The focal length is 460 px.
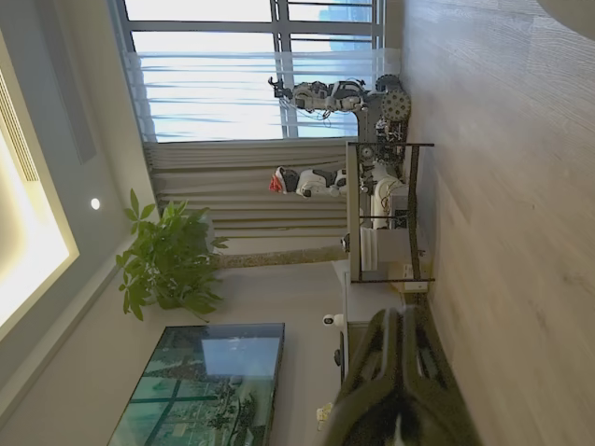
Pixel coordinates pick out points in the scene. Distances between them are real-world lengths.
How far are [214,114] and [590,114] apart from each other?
3619mm

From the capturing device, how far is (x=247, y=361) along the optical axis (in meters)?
2.903

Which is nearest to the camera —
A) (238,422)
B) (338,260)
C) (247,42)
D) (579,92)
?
(579,92)

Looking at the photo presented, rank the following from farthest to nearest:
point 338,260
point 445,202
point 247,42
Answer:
point 247,42 → point 338,260 → point 445,202

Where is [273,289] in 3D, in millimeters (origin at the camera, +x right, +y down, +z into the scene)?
(-168, 493, 3488)

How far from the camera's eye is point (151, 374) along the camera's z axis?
3.036m

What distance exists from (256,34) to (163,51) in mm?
778

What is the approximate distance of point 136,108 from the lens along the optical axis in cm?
424.2

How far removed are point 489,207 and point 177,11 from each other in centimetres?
334.9

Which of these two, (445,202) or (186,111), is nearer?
(445,202)

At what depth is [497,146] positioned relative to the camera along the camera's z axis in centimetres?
137.8

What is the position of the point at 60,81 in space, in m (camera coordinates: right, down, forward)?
(-1.717, -1.039, 3.893)

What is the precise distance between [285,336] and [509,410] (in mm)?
1864

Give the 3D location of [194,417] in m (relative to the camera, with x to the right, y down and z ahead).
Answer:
(-0.551, 1.070, 2.659)

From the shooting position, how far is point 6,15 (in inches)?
135.10

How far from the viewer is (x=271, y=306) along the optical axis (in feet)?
10.886

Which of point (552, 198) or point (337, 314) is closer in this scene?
point (552, 198)

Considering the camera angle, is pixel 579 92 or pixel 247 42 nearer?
pixel 579 92

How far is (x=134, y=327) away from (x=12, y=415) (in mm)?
822

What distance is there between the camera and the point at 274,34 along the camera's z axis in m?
3.876

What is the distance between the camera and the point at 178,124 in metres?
4.239

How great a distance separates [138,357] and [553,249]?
9.346 feet

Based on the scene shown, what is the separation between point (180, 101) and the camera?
4.184 m
